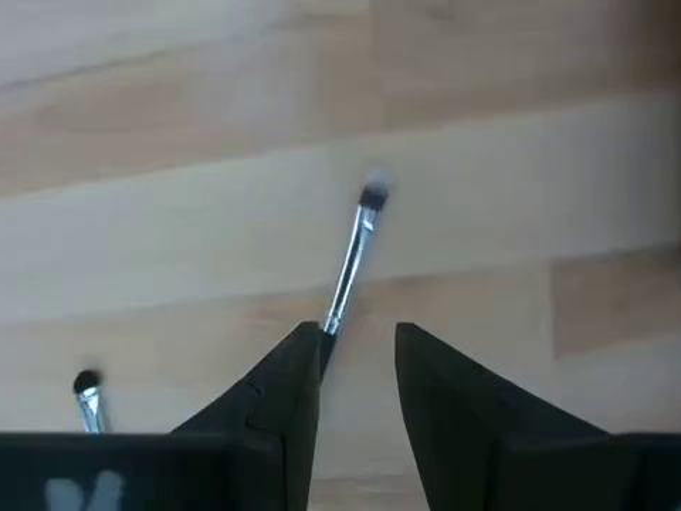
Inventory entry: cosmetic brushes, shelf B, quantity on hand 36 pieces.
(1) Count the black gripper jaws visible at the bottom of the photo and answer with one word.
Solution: Two
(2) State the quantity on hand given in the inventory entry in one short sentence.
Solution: The quantity on hand is 36 pieces.
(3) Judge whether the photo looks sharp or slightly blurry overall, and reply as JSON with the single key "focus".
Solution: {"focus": "slightly blurry"}
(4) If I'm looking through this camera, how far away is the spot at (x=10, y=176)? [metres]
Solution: 0.150
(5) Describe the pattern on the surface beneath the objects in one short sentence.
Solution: The surface has a pale wood-grain pattern with planks in lighter and darker tan.
